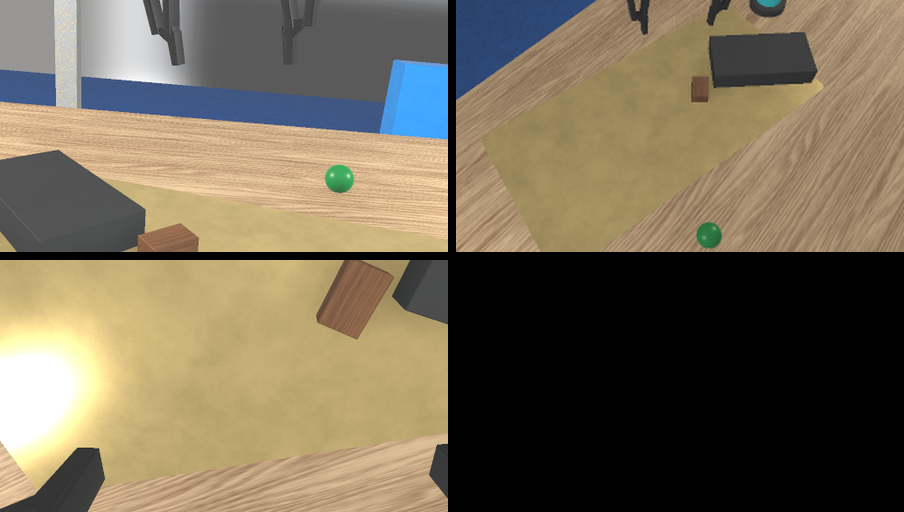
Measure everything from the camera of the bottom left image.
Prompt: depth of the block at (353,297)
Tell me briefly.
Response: About 26.1 cm from the camera.

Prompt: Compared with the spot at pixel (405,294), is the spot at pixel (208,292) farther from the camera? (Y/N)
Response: Y

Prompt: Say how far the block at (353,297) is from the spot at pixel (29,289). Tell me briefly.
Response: About 28.6 cm.

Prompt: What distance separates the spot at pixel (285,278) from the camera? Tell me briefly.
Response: Close to 28.6 cm.

